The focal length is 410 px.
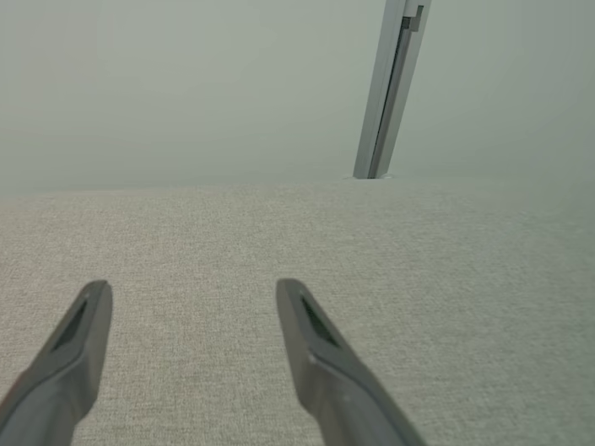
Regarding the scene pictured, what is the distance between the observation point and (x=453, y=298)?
0.919 ft

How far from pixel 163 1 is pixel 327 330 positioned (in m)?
0.62

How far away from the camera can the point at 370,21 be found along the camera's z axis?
0.66 meters

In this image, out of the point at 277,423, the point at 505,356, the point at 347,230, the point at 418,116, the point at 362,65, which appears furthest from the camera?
the point at 418,116

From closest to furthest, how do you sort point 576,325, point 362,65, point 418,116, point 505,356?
1. point 505,356
2. point 576,325
3. point 362,65
4. point 418,116

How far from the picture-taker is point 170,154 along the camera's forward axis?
681mm

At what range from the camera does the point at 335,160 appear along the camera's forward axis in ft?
2.51

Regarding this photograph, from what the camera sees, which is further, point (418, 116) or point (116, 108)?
point (418, 116)

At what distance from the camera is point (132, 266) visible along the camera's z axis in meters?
0.28

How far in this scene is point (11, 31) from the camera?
53.4cm

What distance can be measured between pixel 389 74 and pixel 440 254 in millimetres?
470

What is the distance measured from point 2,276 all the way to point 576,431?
1.124ft

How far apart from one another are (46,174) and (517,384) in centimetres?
69.6

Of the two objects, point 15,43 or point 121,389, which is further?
point 15,43

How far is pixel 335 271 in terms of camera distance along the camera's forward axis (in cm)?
29.5

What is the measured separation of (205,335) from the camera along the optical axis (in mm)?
226

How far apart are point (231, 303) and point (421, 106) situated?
0.61m

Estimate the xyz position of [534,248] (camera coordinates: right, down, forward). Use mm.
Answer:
(174, 20, 348)

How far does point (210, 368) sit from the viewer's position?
20.8 centimetres

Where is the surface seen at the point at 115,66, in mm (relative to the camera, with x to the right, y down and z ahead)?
(-270, -238, 596)

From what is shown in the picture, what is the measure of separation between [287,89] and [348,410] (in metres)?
0.66

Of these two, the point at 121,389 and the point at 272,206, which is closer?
the point at 121,389

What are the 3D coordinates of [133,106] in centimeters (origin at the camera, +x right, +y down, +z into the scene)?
(-25.5, -18.6, 62.9)
